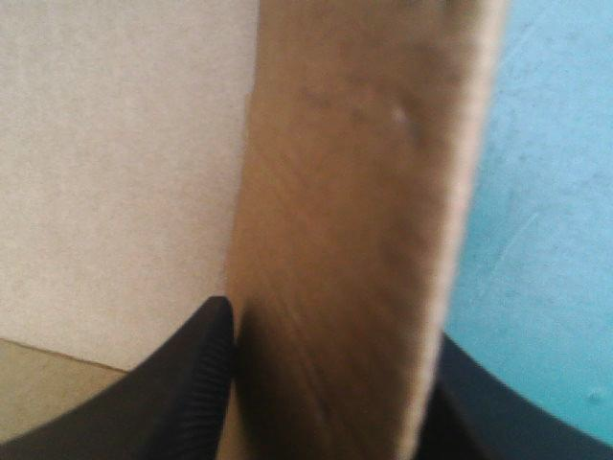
**Question:** What's the distance from my viewpoint to the point at (517,117) (mm)? Roughly is fine.
**Answer:** It's about 147 mm away.

**Question:** If you stretched a string from the point at (29,50) straight to the point at (517,117), how long would it be (mm)? Roughly is fine.
**Answer:** It's about 159 mm.

**Question:** Which is nearer to us in this shot, the point at (207,387) or the point at (187,64)?
**Answer:** The point at (207,387), by the look of it.

**Question:** The point at (591,293) from the point at (237,126), distance (mm)? Roughly is fine.
**Answer:** Best guess: 128 mm.

